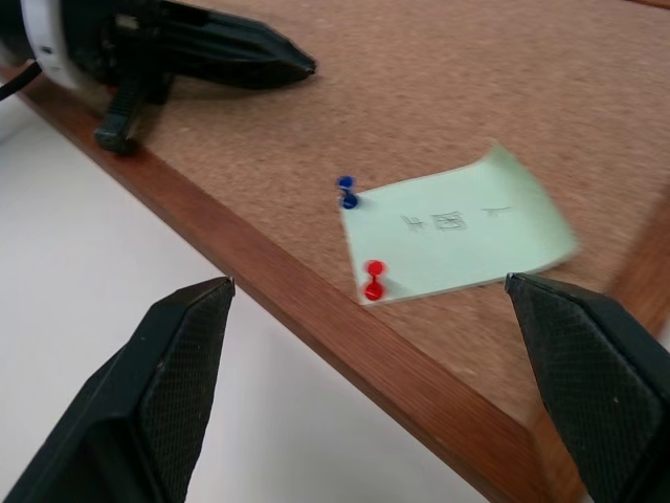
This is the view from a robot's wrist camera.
If a line-scan sensor read this frame column by column starting from the left edge, which would it capture first, the green note or the blue pushpin @ column 348, row 191?
=> the blue pushpin
Because of the green note, which side of the frame is the risky lane, right or left?
=> right
If this picture were rotated 90 degrees clockwise, which of the red pushpin @ column 373, row 281 or the blue pushpin @ column 348, row 191 would be further left?
=> the red pushpin
